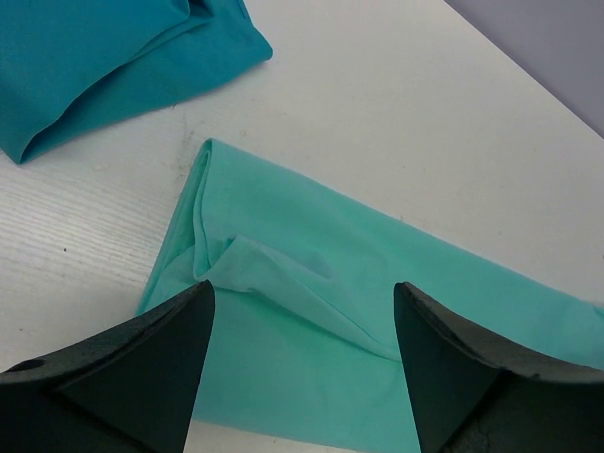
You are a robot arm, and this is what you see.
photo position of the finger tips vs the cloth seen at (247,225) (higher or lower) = lower
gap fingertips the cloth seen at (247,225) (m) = 0.149
